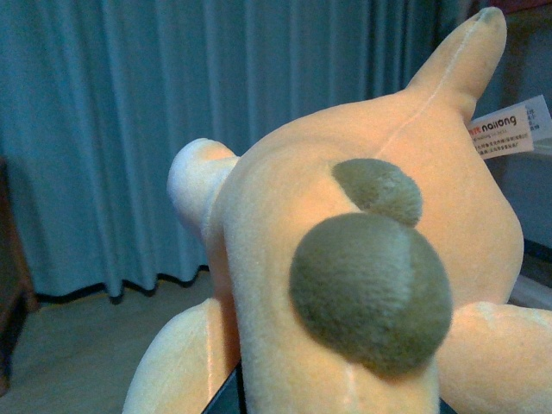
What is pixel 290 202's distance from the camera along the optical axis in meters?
0.068

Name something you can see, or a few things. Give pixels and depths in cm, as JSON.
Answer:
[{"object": "orange-yellow plush animal", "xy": [362, 258], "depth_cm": 5.3}]

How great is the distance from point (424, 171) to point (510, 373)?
0.069 m

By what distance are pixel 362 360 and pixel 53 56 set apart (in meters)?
1.104

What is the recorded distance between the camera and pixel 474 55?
158 mm

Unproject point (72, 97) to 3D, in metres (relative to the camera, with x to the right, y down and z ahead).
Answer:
(-0.542, -0.304, 0.908)

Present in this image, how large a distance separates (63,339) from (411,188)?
1155mm

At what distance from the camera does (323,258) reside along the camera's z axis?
0.056 m

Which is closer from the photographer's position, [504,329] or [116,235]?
[504,329]

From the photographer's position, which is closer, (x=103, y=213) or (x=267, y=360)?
(x=267, y=360)

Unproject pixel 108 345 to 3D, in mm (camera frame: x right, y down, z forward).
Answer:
(-464, 372, 942)

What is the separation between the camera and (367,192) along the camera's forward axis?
0.214ft

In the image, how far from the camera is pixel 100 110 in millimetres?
938

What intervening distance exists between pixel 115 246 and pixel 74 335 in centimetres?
27.6

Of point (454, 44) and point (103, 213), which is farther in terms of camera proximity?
point (103, 213)

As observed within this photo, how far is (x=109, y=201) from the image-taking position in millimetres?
1023

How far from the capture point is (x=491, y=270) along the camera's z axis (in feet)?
0.421

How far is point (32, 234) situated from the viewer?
0.978 meters
